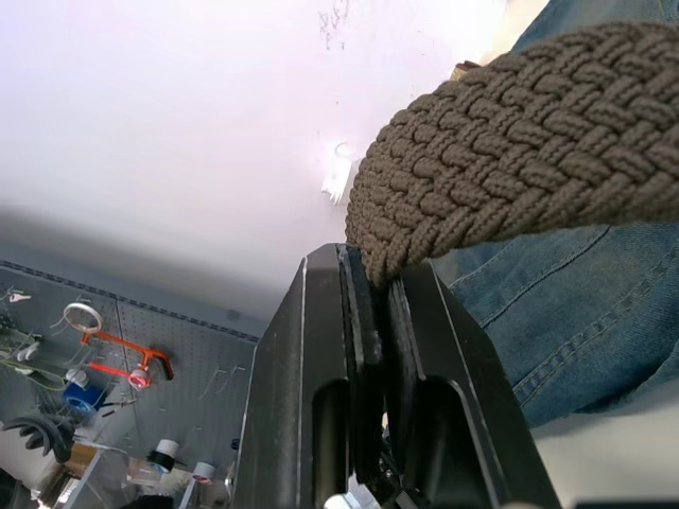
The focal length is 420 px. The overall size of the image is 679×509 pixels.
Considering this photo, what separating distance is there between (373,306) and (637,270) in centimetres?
18.1

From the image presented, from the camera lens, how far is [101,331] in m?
1.08

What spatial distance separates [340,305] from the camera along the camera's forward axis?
0.216 feet

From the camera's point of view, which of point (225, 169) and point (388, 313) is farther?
point (225, 169)

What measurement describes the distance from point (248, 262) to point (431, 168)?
893 millimetres

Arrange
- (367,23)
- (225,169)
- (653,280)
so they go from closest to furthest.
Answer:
1. (653,280)
2. (367,23)
3. (225,169)

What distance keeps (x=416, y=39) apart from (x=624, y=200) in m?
0.60

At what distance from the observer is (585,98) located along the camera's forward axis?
6.4 cm

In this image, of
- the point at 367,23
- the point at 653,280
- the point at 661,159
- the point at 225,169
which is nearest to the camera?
the point at 661,159

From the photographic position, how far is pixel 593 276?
218 millimetres

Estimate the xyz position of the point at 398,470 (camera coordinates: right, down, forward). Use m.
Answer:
(0.010, 0.037, 0.068)

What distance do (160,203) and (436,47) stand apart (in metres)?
0.61

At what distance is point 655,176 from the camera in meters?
0.06

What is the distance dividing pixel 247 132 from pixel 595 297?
0.63 meters

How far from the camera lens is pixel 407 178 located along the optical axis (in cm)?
7.2

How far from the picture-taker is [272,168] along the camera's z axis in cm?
75.9

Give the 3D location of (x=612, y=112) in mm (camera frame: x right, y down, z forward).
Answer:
(42, -21, 62)

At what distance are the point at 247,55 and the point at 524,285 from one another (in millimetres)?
550

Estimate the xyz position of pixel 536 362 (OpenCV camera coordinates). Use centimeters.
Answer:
(12.0, 6.8, 24.8)

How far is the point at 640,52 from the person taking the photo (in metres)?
0.06

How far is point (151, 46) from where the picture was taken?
2.121 feet

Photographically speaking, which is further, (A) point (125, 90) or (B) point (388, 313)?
(A) point (125, 90)

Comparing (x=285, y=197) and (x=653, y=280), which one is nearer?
(x=653, y=280)
